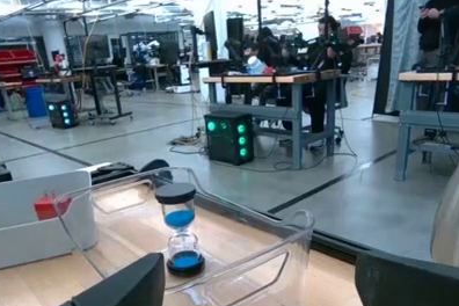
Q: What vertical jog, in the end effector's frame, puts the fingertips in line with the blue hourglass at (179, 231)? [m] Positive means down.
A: 0.126
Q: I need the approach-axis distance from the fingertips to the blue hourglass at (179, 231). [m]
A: 0.305
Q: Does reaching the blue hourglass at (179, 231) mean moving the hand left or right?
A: left
